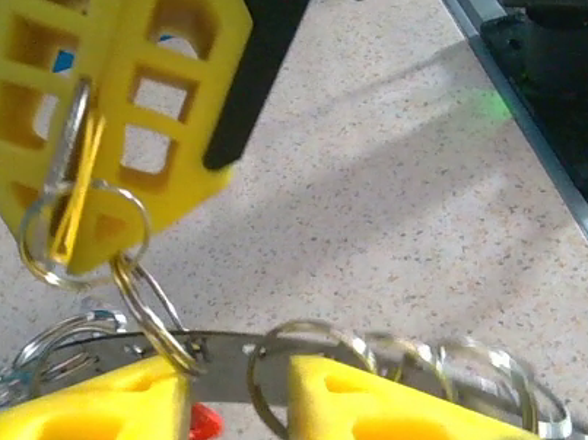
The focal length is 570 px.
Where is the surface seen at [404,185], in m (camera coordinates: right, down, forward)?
(0.074, -0.024, 0.396)

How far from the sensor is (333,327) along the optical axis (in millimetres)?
338

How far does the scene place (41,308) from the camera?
39.8 cm

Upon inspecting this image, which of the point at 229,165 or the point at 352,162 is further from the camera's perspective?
the point at 352,162

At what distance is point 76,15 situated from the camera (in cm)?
7.7

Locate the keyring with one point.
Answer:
[171, 341]

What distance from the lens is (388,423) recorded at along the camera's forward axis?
75 millimetres

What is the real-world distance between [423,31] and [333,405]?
489 millimetres

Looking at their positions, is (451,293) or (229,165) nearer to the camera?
(229,165)

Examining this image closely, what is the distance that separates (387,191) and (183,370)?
32.2 cm

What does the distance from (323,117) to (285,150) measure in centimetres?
4.6

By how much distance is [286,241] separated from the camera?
0.388 metres

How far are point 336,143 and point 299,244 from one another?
0.098 m

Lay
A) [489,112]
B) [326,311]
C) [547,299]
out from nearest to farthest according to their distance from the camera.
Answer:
[547,299] < [326,311] < [489,112]

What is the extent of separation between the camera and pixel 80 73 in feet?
0.266

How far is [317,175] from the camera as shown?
1.386 feet

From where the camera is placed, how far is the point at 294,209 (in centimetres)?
40.6

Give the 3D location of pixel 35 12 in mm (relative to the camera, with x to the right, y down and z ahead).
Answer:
(-37, -30, 76)
